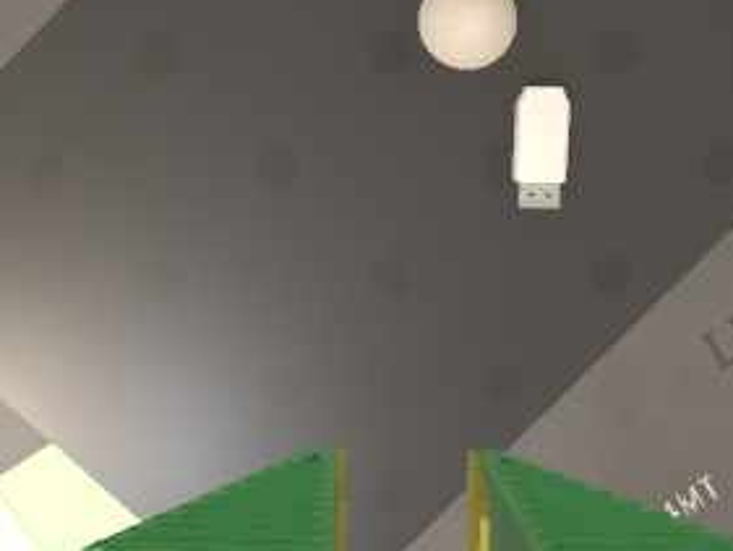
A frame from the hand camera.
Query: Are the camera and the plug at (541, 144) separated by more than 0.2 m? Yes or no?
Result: yes
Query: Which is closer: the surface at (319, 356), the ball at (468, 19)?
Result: ball at (468, 19)
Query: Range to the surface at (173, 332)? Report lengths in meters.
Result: 0.379
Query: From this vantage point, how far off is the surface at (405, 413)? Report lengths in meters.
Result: 0.394
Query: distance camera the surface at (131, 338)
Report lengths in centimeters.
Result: 37.9
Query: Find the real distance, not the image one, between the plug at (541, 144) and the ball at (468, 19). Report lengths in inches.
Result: 2.3
